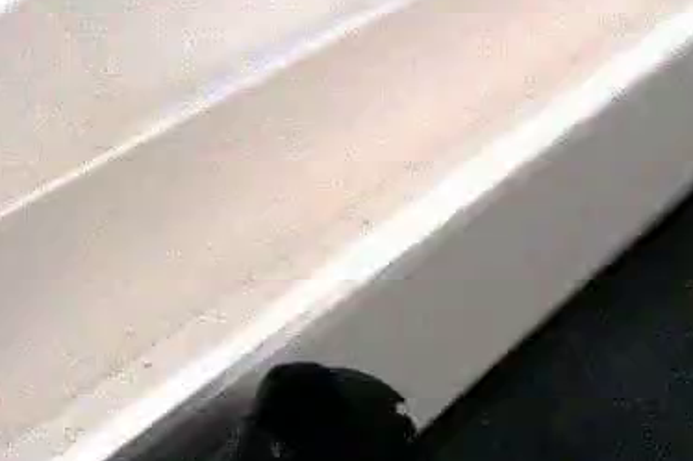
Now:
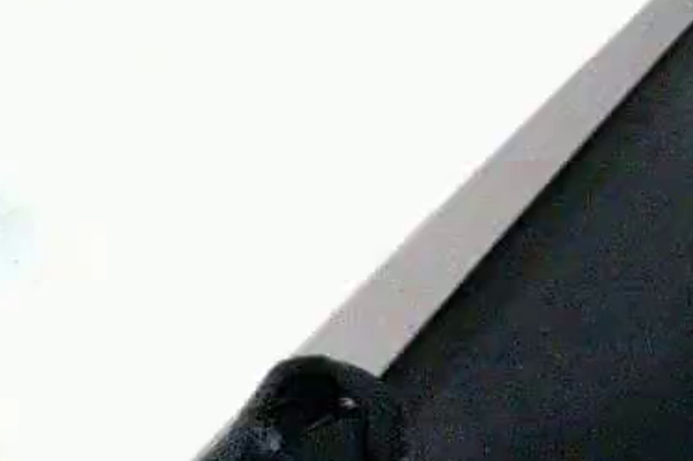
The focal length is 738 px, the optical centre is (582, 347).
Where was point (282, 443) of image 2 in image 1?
on the gripper
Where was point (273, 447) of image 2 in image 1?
on the gripper
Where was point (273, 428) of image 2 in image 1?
on the gripper
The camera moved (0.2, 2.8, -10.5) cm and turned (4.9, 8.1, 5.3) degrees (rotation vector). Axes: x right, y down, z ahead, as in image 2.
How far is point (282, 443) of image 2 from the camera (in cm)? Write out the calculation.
Same point in image 1: it moves with the camera, so can't triangulate
Depth by eye ≈ 7.4 cm
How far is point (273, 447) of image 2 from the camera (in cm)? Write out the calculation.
Same point in image 1: it moves with the camera, so can't triangulate
Depth by eye ≈ 7.3 cm
